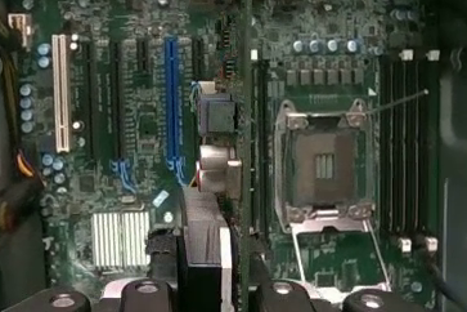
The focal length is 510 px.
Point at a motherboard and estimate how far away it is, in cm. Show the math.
Position in the image: (138, 85)
Opposite edges: (20, 137), (435, 126)
Size in pixels = sqrt((435 - 20)^2 + (137 - 126)^2) = 415 px
True size: about 31.8 cm
Depth = focal length * true size / size in pixels = 510 * 31.8 / 415 = 39.1 cm
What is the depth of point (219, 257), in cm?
12.1
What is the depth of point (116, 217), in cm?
38.2
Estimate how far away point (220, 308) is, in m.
0.118
